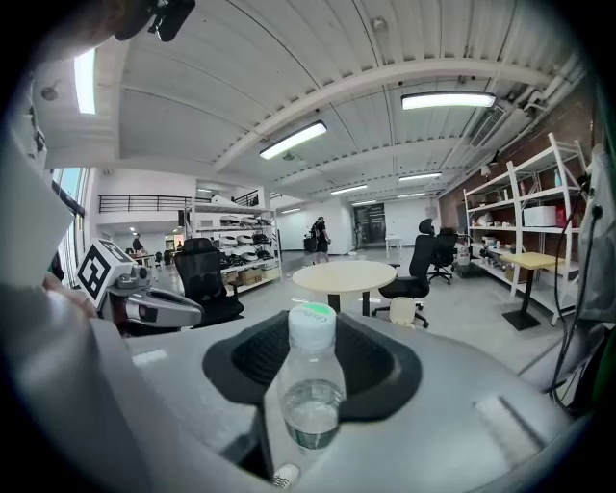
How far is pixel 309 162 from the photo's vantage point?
3097 millimetres

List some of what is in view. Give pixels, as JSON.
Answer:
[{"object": "clear water bottle", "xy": [310, 380]}]

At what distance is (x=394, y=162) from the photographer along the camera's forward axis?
3.161 metres

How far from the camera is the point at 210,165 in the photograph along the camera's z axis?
2.446 meters

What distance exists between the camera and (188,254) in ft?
3.973

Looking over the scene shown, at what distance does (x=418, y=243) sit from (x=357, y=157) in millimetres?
2276

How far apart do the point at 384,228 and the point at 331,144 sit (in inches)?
159.29

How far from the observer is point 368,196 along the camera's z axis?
5.397 metres

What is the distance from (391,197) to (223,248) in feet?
18.863

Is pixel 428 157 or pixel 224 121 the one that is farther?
pixel 428 157

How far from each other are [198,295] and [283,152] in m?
2.750

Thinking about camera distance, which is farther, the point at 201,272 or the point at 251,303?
the point at 251,303

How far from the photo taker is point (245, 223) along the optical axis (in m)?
2.811

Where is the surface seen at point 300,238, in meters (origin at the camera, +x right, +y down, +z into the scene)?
(-0.484, -0.233, 5.726)

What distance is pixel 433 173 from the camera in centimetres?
289.7

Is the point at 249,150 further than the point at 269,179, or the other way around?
the point at 269,179

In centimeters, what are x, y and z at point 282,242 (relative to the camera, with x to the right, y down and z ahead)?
(-131.4, -8.7, 617.9)

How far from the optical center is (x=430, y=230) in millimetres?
1221
